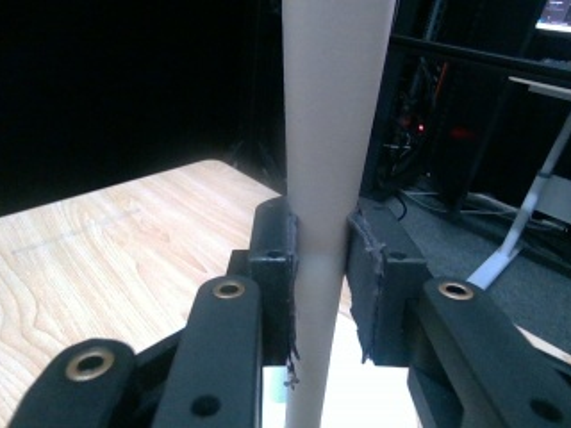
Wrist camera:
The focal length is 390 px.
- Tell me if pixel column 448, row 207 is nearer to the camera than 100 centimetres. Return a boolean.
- false
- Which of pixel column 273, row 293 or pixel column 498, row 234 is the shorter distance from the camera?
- pixel column 273, row 293
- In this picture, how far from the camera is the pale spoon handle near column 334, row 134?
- around 7.8 centimetres
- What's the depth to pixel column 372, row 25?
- around 6.8 centimetres
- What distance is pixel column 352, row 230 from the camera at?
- around 9.3 centimetres
